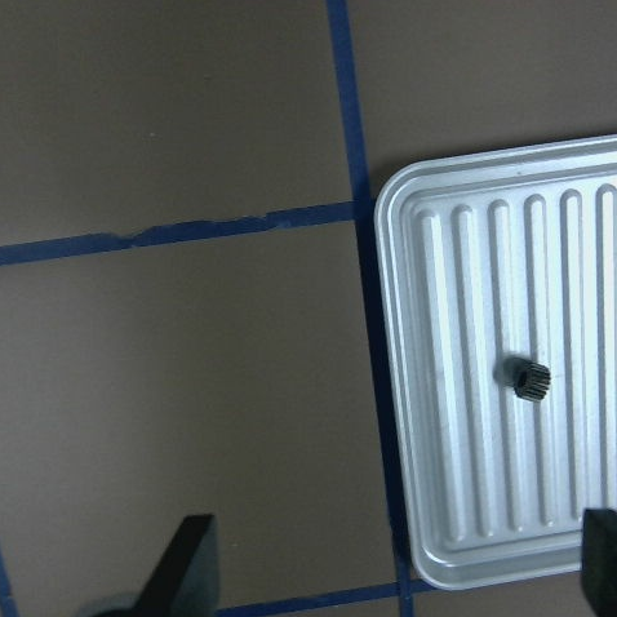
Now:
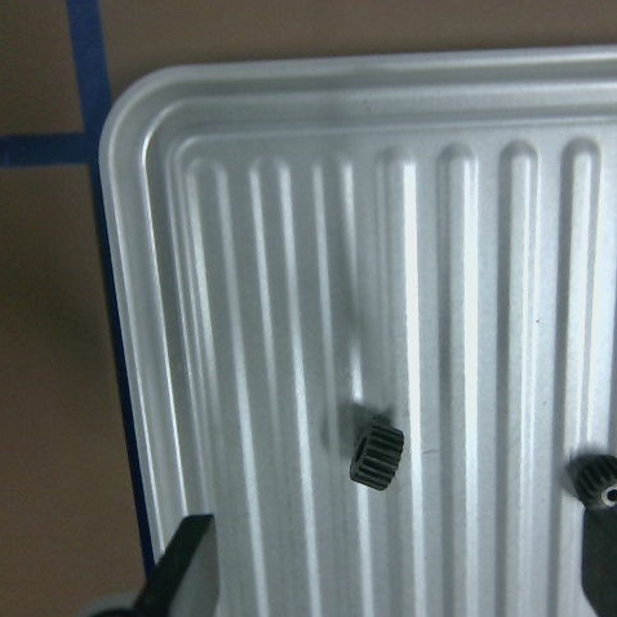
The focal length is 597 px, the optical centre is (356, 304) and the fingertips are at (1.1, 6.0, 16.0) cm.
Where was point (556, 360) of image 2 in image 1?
out of view
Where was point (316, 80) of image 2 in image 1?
[492, 161]
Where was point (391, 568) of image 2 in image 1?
[536, 451]
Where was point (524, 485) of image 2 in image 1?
[616, 391]
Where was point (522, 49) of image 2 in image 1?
[609, 135]
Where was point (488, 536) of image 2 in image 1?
[595, 425]
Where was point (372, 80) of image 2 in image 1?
[522, 158]
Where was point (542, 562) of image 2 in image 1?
out of view
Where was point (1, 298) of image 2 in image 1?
[304, 305]
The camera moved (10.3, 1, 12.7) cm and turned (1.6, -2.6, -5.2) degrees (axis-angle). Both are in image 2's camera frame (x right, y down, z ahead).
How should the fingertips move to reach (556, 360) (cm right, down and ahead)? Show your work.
Same point in image 1: out of view, so can't triangulate
Depth by eye ≈ 20.8 cm
Right of the camera = (x - centre x) · depth / focal length = (556 - 356) · 20.8 / 597 = 7.0 cm
Down from the camera = (y - centre y) · depth / focal length = (360 - 304) · 20.8 / 597 = 2.0 cm
Offset = (right, down, depth) - fingertips = (7.0, 2.0, 20.8) - (1.1, 6.0, 16.0) = (5.9, -4.0, 4.8) cm
Between the fingers? no
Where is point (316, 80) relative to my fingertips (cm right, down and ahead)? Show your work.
Same point in image 1: (492, 161)
Lens distortion: small
Corrected for the turn = (492, 161) rotated by (-1.6, 2.6, 5.2) degrees = (532, 191)
Parallax in x = 532 - 316 = 216 px
Pixels from centre = 532 - 356 = 176 px
Depth = (focal length · move right - pixels from centre · move ahead) / parallax = (597 · 10.3 - 176 · 12.7) / 216 = (6149.1 - 2235.2) / 216 = 3913.9 / 216 = 18.1 cm
Right of the camera = (x - centre x) · depth / focal length = (316 - 356) · 18.1 / 597 = -1.2 cm
Down from the camera = (y - centre y) · depth / focal length = (80 - 304) · 18.1 / 597 = -6.8 cm
Offset = (right, down, depth) - fingertips = (-1.2, -6.8, 18.1) - (1.1, 6.0, 16.0) = (-2.3, -12.8, 2.1) cm
Between the fingers? no
